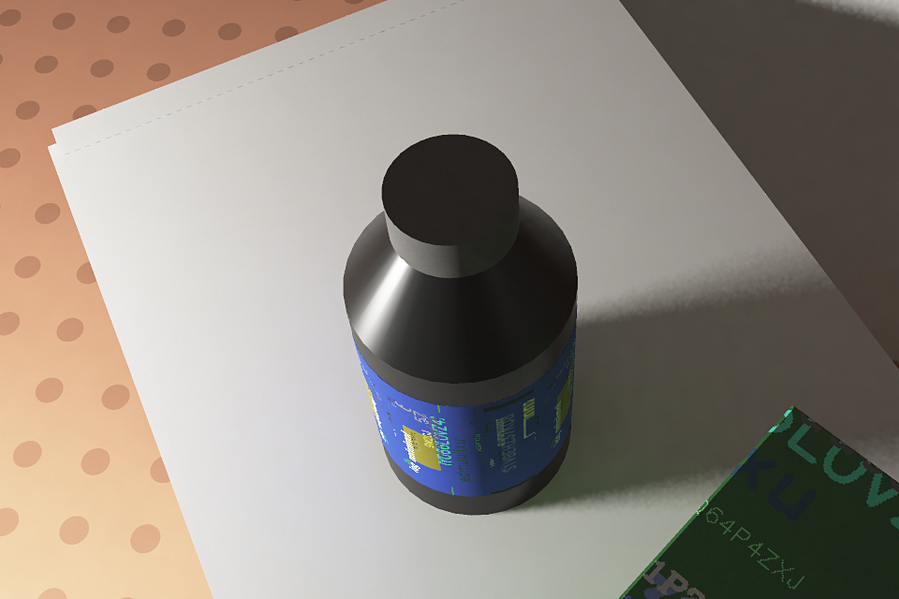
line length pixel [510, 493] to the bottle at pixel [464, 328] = 9 cm.
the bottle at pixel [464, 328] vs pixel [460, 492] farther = Pixel [460, 492].
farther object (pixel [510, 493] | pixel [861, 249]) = Pixel [861, 249].
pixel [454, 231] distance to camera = 26 cm.
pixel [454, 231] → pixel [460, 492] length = 11 cm.
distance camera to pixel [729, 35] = 50 cm.
